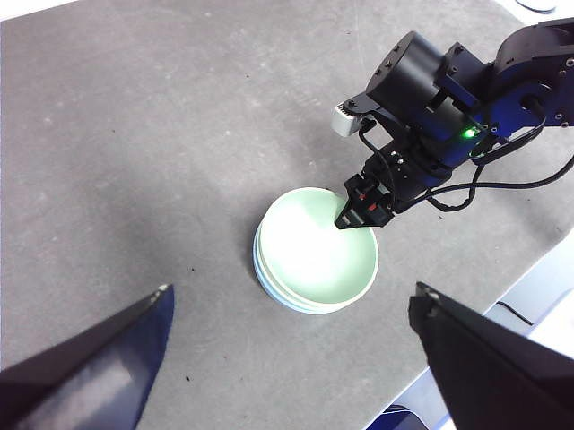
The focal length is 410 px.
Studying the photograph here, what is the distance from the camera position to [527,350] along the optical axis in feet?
0.28

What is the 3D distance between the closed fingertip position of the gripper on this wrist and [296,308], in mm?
348

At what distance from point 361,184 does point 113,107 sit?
1.292 ft

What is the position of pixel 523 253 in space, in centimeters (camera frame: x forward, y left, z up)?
(58.7, -32.9, -5.5)

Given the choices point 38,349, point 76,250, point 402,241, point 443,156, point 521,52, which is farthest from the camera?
point 402,241

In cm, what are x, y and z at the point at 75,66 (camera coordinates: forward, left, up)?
(63.3, 33.7, 23.1)

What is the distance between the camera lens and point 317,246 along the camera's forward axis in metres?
0.53

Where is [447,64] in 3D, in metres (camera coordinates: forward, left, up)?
(0.329, -0.123, 0.121)

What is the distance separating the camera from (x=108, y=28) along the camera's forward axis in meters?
0.69

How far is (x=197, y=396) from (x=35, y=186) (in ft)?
1.10

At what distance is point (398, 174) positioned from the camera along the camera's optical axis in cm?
40.3

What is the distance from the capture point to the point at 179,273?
492 mm

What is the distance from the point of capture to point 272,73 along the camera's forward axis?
0.69 metres

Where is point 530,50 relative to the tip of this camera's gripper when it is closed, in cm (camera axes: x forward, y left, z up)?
(16.2, -17.1, 14.6)

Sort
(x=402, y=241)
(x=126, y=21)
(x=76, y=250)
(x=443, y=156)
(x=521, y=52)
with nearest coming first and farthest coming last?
1. (x=521, y=52)
2. (x=443, y=156)
3. (x=76, y=250)
4. (x=402, y=241)
5. (x=126, y=21)

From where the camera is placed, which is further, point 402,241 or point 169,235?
point 402,241

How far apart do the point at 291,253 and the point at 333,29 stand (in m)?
0.48

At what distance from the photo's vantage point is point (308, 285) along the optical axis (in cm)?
50.0

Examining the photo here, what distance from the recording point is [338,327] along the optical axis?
1.606 feet

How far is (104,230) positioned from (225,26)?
441 mm

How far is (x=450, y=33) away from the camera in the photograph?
83.1cm

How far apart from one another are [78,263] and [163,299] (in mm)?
421

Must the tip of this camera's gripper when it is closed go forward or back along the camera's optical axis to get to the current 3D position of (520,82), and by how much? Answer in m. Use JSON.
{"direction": "forward", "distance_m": 0.170}

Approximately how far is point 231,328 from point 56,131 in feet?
1.22

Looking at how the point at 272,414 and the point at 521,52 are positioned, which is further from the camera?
the point at 272,414

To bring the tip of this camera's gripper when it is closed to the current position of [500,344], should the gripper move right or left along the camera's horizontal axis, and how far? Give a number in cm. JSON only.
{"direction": "right", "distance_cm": 4.5}

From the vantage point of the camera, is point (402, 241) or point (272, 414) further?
point (402, 241)
